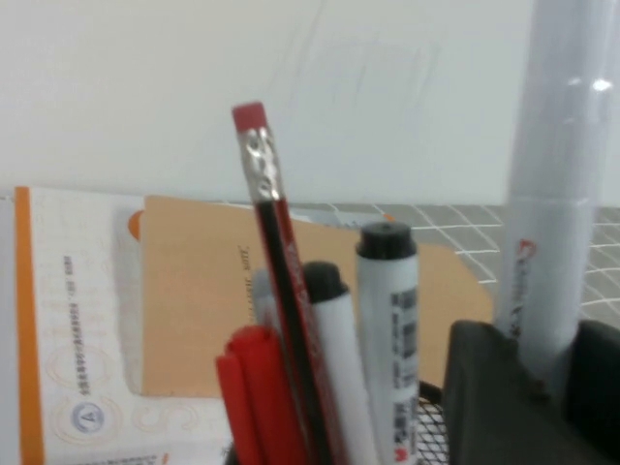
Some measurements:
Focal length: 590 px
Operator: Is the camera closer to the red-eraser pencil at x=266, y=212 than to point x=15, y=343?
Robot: yes
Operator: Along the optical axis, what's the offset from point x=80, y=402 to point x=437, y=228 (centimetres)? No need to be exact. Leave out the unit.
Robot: 28
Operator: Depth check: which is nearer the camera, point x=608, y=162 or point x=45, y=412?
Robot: point x=45, y=412
